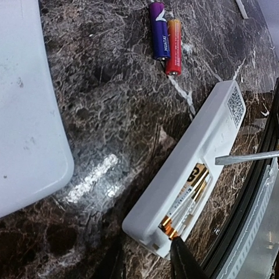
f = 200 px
Fingertips to the larger white remote seen at (4, 104), what's the distance in millimetres?
90mm
